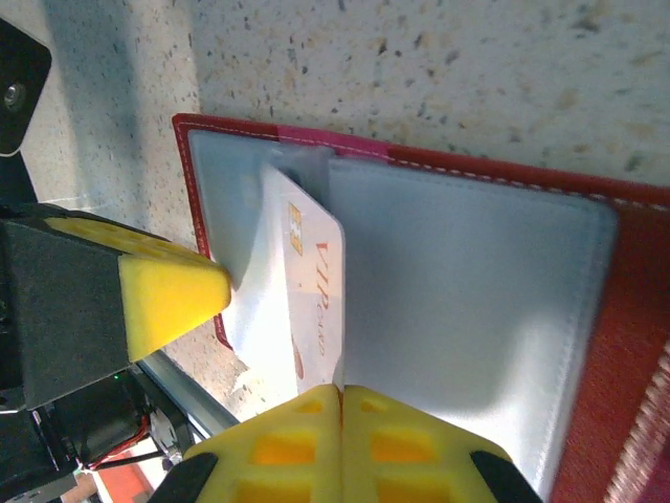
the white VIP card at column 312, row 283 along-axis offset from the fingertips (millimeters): 28
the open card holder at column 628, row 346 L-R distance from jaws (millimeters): right: 49
